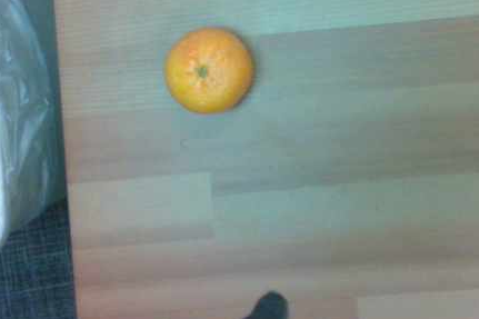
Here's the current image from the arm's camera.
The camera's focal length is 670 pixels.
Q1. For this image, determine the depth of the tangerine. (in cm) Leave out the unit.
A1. 39.1

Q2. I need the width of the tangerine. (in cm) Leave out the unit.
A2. 5.1

